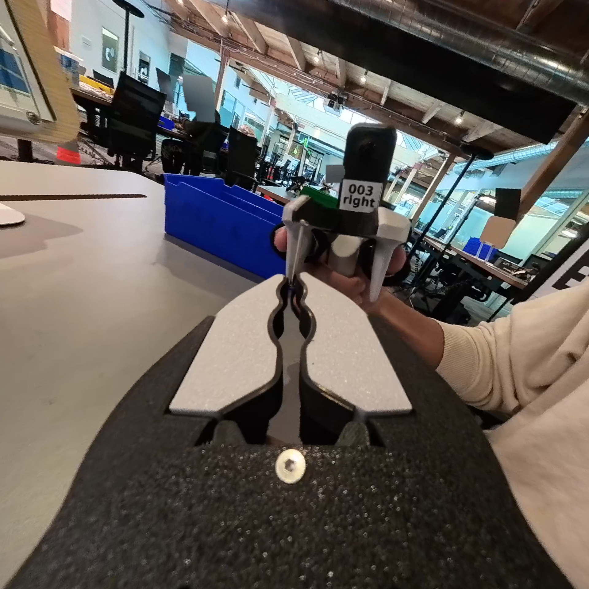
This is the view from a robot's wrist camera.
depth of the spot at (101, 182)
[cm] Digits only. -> 56.4
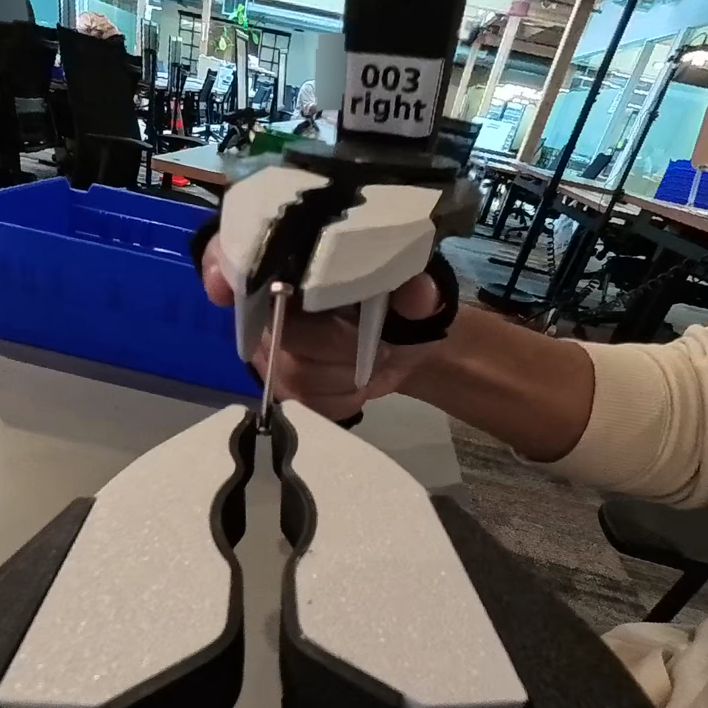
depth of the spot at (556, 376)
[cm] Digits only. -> 35.8
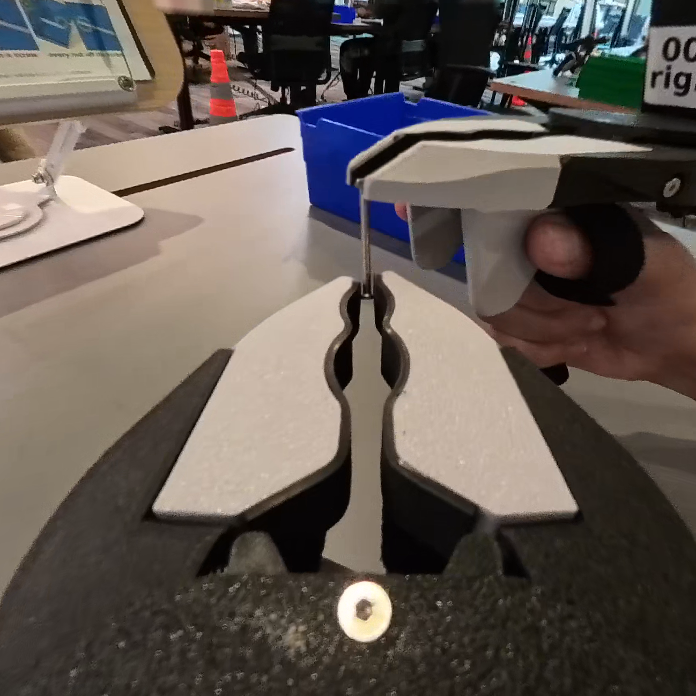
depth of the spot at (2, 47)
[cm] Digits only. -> 30.0
